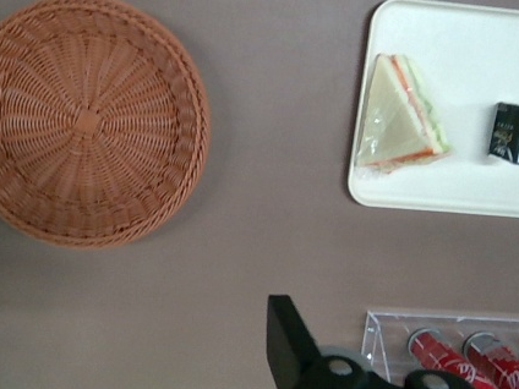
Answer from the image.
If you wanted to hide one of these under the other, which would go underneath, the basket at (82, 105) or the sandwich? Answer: the sandwich
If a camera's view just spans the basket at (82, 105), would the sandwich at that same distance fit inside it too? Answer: yes
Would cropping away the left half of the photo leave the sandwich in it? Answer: yes
